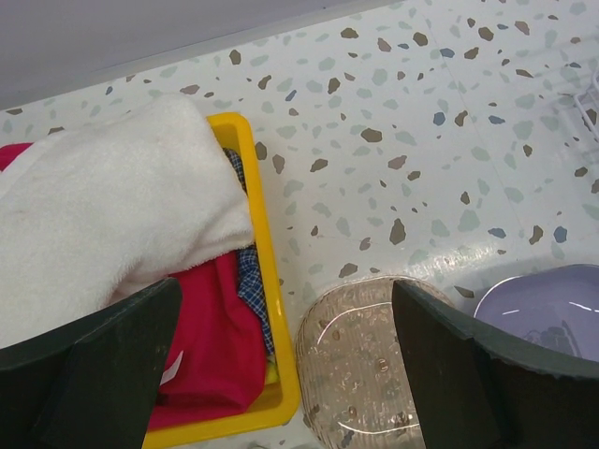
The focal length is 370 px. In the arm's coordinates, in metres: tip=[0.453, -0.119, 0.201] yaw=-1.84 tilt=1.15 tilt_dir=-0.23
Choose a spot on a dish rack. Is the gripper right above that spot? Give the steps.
Dish rack: pixel (583, 98)
Where the gripper would land: (307, 315)
Offset right in the picture ≈ 0.281 m
Offset up in the picture ≈ 0.215 m
Picture right, in the arm's axes = (cos(yaw), sin(yaw)) = (cos(-1.84), sin(-1.84)) = (-0.266, -0.964)
Picture up, in the arm's axes = (-sin(yaw), cos(yaw)) = (0.964, -0.266)
Move = offset right × picture right + offset up × picture up = 0.281 × (-0.266, -0.964) + 0.215 × (0.964, -0.266) = (0.133, -0.328) m
Goal = tip + move = (0.453, -0.119) + (0.133, -0.328) = (0.586, -0.447) m
Length of the move = √(0.133² + (-0.328)²) = 0.354 m
Lined up (within 0.02 m)? 0.354 ≥ 0.02, so no
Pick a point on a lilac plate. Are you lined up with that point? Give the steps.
Lilac plate: pixel (547, 308)
Where the gripper would land: (307, 315)
Offset right in the picture ≈ 0.208 m
Offset up in the picture ≈ 0.006 m
Picture right, in the arm's axes = (cos(yaw), sin(yaw)) = (cos(-1.84), sin(-1.84)) = (-0.266, -0.964)
Picture up, in the arm's axes = (-sin(yaw), cos(yaw)) = (0.964, -0.266)
Move = offset right × picture right + offset up × picture up = 0.208 × (-0.266, -0.964) + 0.006 × (0.964, -0.266) = (-0.050, -0.202) m
Goal = tip + move = (0.453, -0.119) + (-0.050, -0.202) = (0.403, -0.321) m
Length of the move = √((-0.050)² + (-0.202)²) = 0.208 m
Lined up (within 0.02 m)? 0.208 ≥ 0.02, so no
